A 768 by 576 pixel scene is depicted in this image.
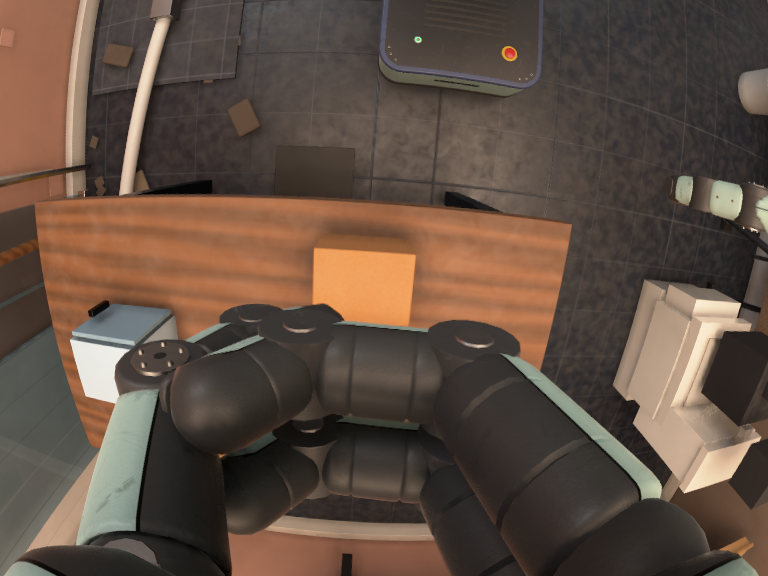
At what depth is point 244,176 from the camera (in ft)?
4.294

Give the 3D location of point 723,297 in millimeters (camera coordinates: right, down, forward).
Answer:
(1419, 40, 1200)

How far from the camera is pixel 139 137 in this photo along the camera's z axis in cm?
119.0

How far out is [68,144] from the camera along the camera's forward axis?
1.139 metres

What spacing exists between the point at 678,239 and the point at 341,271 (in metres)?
1.666

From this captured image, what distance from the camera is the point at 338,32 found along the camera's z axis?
3.775 ft

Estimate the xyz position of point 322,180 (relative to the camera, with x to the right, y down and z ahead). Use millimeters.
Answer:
(-214, -374, 1315)

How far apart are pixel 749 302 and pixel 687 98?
1159 millimetres

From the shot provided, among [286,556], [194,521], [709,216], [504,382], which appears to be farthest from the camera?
[286,556]

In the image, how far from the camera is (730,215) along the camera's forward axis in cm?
19.3

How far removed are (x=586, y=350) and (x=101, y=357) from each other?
172.7 centimetres

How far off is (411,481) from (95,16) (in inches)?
76.48

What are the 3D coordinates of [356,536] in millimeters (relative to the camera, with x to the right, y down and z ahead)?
(-148, 1340, 1812)

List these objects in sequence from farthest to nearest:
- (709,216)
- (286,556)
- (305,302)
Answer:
(286,556)
(709,216)
(305,302)

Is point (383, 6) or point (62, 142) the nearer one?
point (383, 6)

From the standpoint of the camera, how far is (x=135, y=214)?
560mm

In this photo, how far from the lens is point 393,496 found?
9.5 cm

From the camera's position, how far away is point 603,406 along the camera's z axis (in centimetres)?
167.6

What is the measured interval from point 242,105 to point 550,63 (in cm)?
112.1

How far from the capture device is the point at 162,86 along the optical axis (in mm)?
1180

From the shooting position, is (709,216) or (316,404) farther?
(709,216)

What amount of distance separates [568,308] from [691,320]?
524 mm

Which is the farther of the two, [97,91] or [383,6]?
[97,91]
